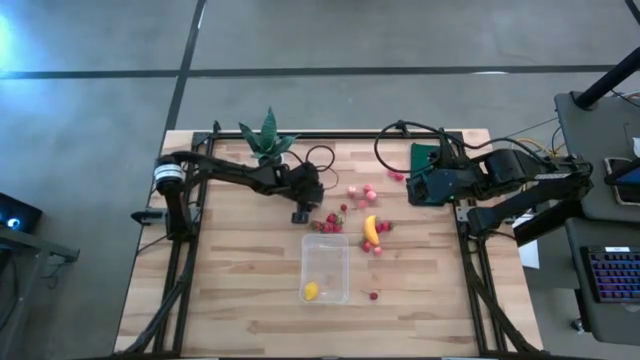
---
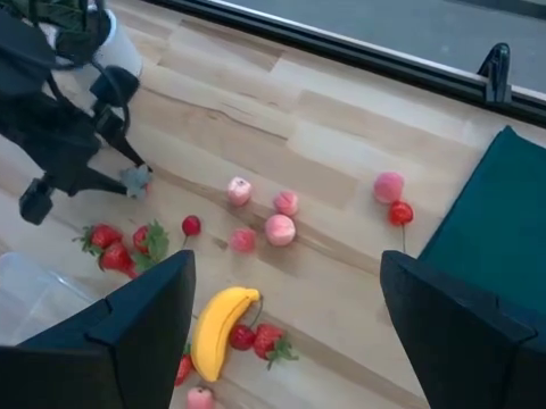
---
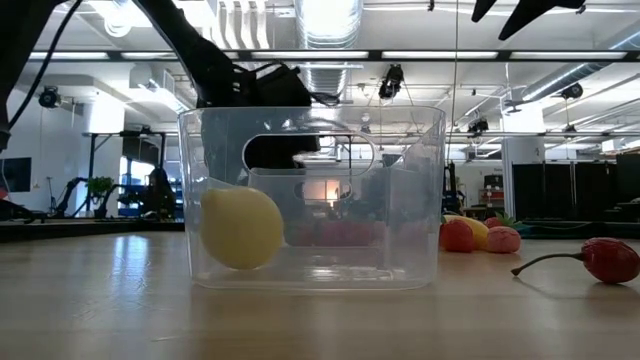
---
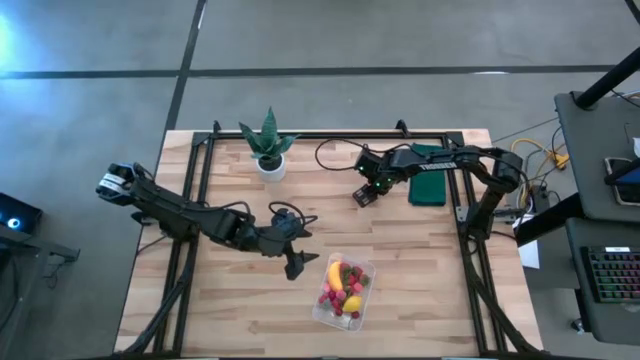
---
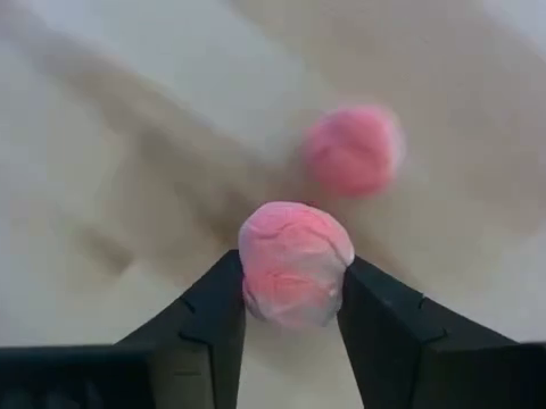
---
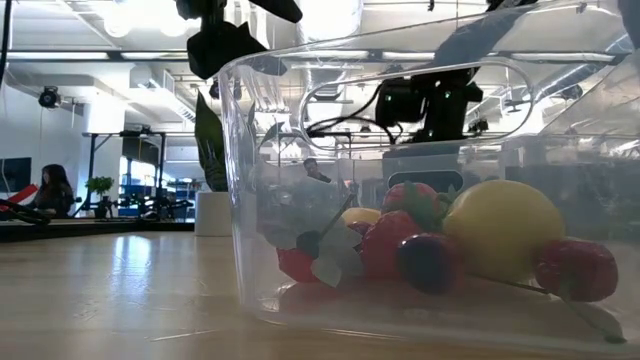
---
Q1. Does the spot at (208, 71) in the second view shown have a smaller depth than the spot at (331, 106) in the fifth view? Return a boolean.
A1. false

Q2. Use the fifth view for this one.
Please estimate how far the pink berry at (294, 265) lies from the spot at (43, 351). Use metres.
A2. 0.070

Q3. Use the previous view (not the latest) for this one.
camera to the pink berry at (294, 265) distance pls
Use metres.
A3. 0.098

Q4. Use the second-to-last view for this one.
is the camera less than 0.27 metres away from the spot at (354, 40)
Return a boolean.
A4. true

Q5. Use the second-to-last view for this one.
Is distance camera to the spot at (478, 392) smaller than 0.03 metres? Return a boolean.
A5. false

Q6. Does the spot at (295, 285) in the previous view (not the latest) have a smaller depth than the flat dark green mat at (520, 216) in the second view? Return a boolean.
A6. true

